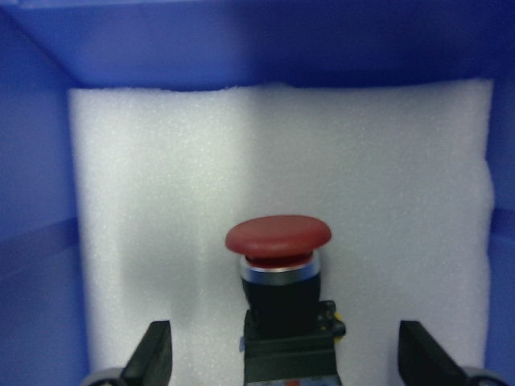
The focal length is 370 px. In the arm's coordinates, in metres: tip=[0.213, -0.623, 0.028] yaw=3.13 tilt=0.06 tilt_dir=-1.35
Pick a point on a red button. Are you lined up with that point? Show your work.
Red button: pixel (272, 237)
Going straight down, the gripper lands at: (288, 328)
Gap right in the picture ≈ -0.007 m
Gap up in the picture ≈ 0.045 m
Picture right, in the arm's axes = (cos(yaw), sin(yaw)) = (cos(3.13), sin(3.13)) = (-1.000, 0.012)
Picture up, in the arm's axes = (-sin(yaw), cos(yaw)) = (-0.012, -1.000)
Move = gap right * picture right + gap up * picture up = -0.007 * (-1.000, 0.012) + 0.045 * (-0.012, -1.000) = (0.006, -0.045) m
Goal = tip + move = (0.213, -0.623) + (0.006, -0.045) = (0.219, -0.668) m
Distance to move = sqrt(0.006^2 + (-0.045)^2) = 0.045 m
Lined up (within 0.02 m)? 0.045 >= 0.02, so no
